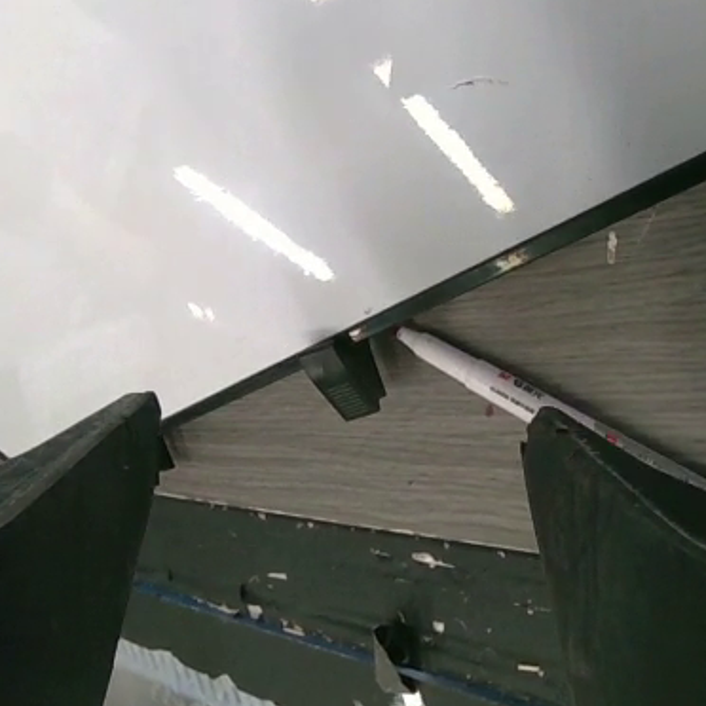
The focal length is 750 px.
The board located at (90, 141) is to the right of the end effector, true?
no

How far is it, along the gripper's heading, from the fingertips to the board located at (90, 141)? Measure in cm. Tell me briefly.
Something like 9.2 centimetres.

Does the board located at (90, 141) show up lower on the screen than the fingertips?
No.

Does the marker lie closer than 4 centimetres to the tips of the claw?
no

